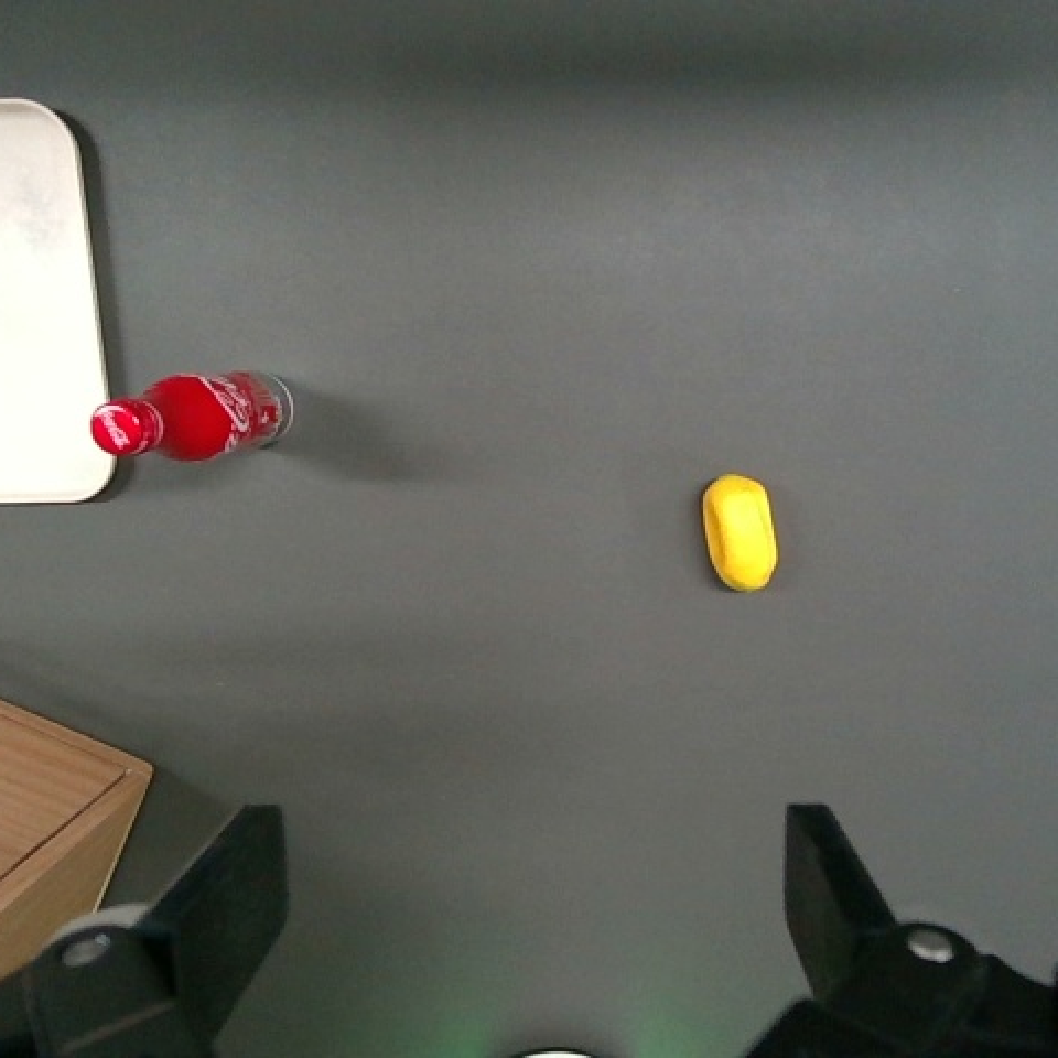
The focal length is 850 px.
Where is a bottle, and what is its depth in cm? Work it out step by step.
Position in the image: (188, 417)
Edges: (190, 375), (193, 458)
Size in the image = sqrt((193 - 190)^2 + (458 - 375)^2) = 83 px
Real size: about 4.9 cm
Distance from the camera = focal length * real size / size in the image = 850 * 4.9 / 83 = 50.2 cm
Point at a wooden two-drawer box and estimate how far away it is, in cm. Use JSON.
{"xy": [3, 847], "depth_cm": 50.9}
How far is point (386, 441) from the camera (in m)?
0.600
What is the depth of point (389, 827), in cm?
65.7
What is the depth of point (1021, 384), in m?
0.597
